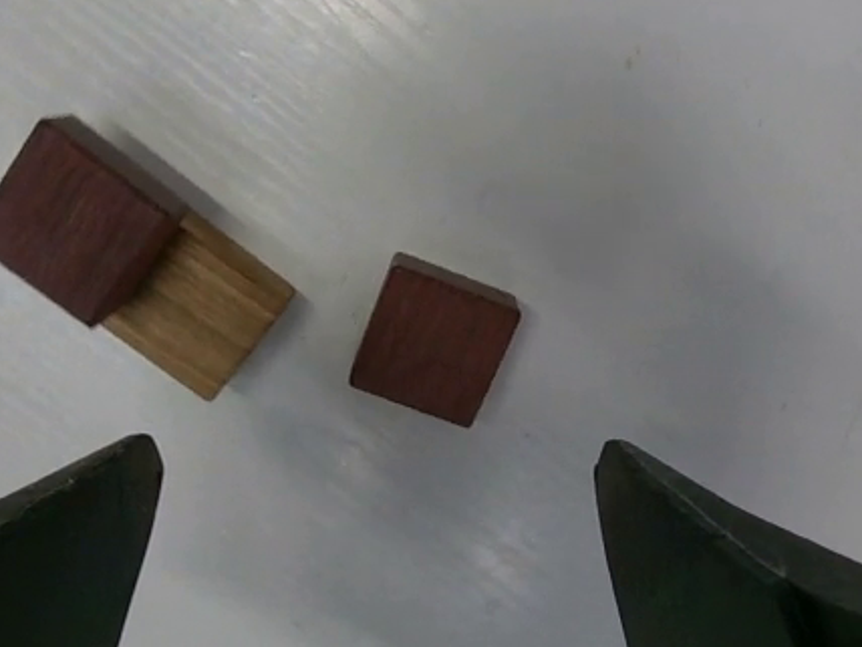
Query: After rotating the image a quarter turn to the left, would the brown block near (442, 329) sit above or below the light wood block near (210, 301)?
Result: Above.
Query: After a horizontal flip of the image, would the brown block near (442, 329) sit on the right side of the light wood block near (210, 301)?
Result: No.
